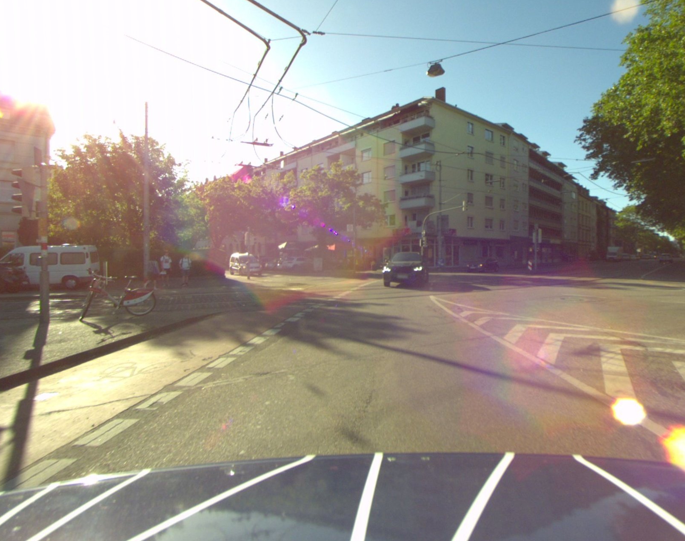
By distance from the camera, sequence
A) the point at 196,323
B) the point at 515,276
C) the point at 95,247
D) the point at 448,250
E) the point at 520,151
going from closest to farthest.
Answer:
the point at 196,323
the point at 515,276
the point at 95,247
the point at 448,250
the point at 520,151

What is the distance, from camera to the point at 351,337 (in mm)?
7603

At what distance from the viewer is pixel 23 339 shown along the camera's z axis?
778 centimetres

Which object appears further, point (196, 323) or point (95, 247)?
point (95, 247)

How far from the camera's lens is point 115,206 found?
1077 inches

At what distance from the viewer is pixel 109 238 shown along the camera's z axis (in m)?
26.9

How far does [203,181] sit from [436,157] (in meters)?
36.5

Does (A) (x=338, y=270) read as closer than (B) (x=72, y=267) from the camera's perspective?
No

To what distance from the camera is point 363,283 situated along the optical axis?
22.1 metres

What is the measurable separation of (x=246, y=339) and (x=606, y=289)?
10744mm

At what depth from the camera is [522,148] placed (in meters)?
50.4

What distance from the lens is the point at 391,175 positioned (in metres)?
42.1

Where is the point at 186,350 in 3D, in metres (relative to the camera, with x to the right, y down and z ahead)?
(-2.64, 1.39, 7.11)

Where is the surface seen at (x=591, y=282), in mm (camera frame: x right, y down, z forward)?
(9476, 446, 13753)

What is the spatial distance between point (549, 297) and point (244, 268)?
26.5 metres

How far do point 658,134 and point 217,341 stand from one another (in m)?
33.0

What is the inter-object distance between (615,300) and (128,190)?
91.8 feet

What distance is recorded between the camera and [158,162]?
1078 inches

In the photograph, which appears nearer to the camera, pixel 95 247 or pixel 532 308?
pixel 532 308

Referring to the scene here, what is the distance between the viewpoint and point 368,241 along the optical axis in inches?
1802

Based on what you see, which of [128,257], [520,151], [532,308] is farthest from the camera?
[520,151]

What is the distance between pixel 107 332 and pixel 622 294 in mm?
12251

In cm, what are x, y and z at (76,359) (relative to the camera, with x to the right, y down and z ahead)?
(-400, 135, 642)
